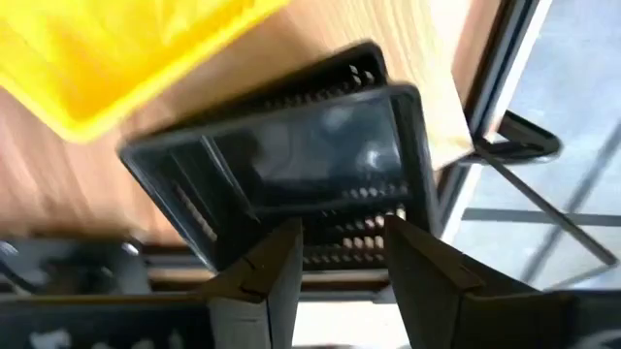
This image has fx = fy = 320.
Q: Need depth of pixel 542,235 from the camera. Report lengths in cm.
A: 169.1
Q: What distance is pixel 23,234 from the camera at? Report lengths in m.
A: 0.316
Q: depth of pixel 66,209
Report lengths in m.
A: 0.310
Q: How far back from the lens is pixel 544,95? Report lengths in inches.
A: 50.1
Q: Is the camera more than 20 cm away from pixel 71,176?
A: Yes.
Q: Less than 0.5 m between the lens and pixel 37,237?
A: Yes.
